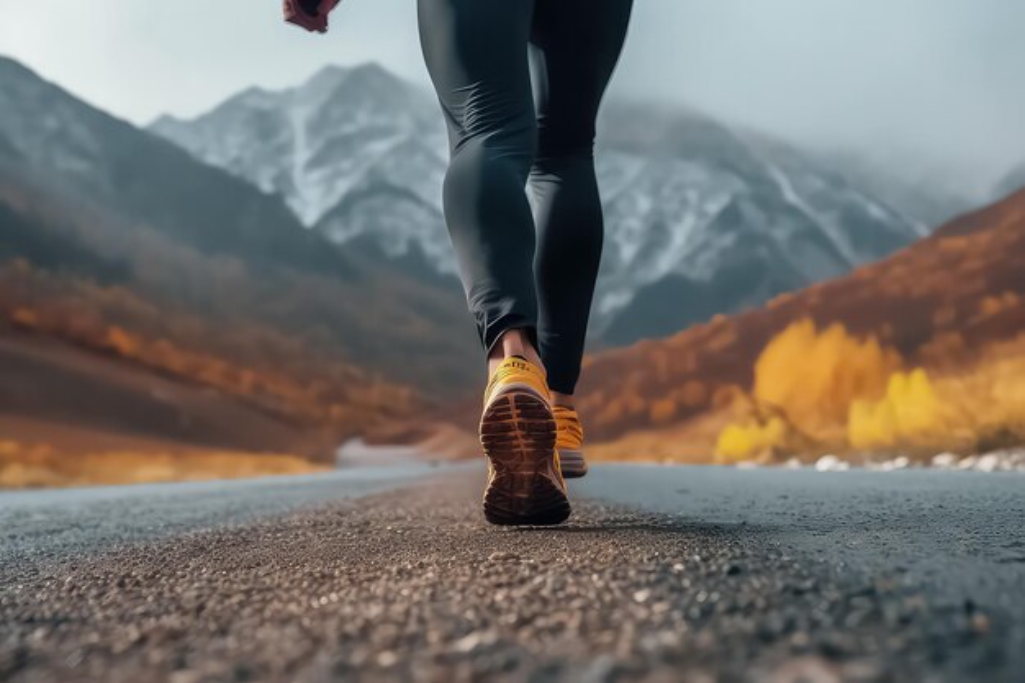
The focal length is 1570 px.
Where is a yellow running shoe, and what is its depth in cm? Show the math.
Location: (521, 447)
Edge pixels: (513, 356), (529, 523)
Size in the image = √((529 − 513)² + (523 − 356)²) = 168 px
True size ≈ 21.0 cm
Distance = focal length × true size / size in the image = 1570 × 21.0 / 168 = 196.2 cm
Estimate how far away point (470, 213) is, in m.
2.109
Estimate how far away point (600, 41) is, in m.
2.435
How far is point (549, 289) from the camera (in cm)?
247.4
